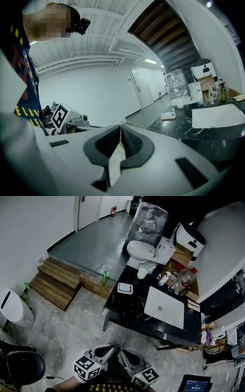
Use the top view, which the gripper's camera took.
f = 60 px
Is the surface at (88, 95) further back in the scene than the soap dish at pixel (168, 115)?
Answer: Yep
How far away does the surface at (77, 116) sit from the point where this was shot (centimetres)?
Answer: Approx. 14.5 centimetres
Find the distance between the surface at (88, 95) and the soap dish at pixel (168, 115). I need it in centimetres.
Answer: Approx. 196.4 centimetres
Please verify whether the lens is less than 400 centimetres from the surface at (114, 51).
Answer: Yep
